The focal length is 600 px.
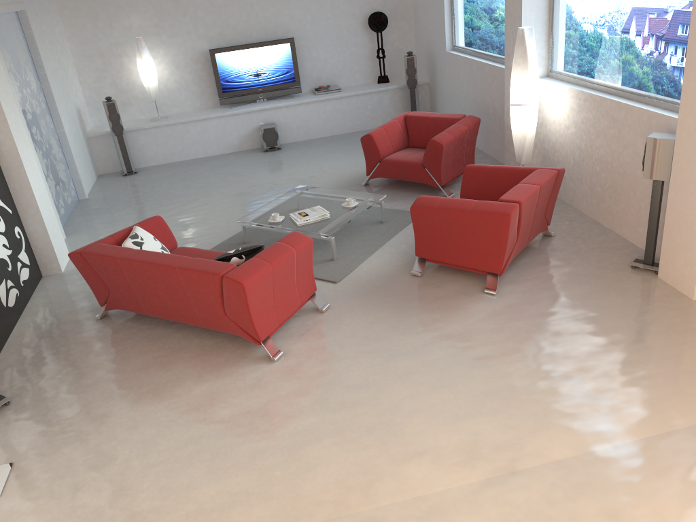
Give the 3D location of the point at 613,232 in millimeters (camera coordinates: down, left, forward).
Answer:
(-271, -2491, 5658)

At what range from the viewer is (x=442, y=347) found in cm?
432

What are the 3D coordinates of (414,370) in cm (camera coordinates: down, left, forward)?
(75, -46, 411)

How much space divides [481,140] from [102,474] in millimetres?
6480

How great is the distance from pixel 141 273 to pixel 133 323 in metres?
0.79

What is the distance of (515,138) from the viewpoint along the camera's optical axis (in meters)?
6.32

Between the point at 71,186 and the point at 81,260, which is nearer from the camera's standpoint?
the point at 81,260

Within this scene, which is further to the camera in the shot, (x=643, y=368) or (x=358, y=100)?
(x=358, y=100)

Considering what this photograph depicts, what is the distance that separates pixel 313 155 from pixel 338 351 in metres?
5.19

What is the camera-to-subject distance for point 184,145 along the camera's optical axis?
31.5 feet

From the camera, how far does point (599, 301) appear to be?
4623mm

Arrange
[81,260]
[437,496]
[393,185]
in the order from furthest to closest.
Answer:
[393,185] > [81,260] > [437,496]

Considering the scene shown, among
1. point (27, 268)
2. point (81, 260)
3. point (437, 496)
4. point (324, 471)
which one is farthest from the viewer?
point (27, 268)

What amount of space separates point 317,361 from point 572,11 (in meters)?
4.24

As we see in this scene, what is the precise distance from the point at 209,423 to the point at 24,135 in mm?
3852

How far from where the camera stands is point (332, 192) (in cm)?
665

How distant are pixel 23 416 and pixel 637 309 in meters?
4.45

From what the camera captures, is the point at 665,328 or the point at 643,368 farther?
the point at 665,328

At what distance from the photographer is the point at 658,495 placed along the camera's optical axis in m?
2.99

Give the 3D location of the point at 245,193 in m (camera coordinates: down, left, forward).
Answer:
(-0.88, 1.35, 7.88)

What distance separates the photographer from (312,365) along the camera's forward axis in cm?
430

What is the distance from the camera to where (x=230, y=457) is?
3.57 metres

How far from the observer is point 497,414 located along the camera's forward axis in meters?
3.63
